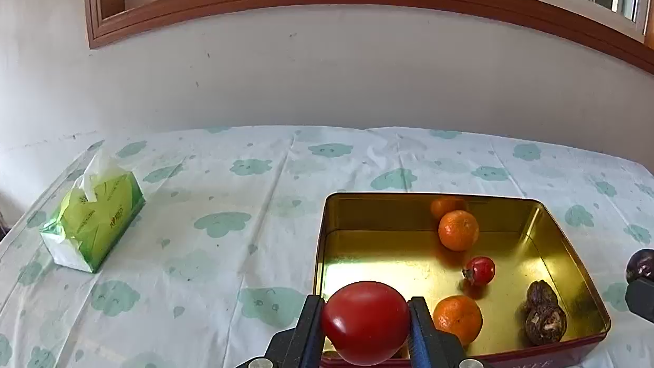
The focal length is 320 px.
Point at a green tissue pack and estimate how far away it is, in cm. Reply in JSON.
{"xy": [104, 200], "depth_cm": 29.3}
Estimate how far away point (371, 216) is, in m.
0.337
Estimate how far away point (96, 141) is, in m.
0.689
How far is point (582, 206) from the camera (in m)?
0.410
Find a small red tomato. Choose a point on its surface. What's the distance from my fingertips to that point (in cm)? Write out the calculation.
Where the fingertips would meet: pixel (364, 304), depth ≈ 13.1 cm
Small red tomato: pixel (363, 316), depth ≈ 10.2 cm
Ahead = object depth - fingertip depth = 10.2 - 13.1 = -2.9 cm
Right of the fingertips ≈ 0.0 cm
Down from the fingertips ≈ -0.3 cm
Straight-line distance = √(ahead² + right² + down²) = √((-2.9)² + 0.0² + (-0.3)²) = 2.9 cm
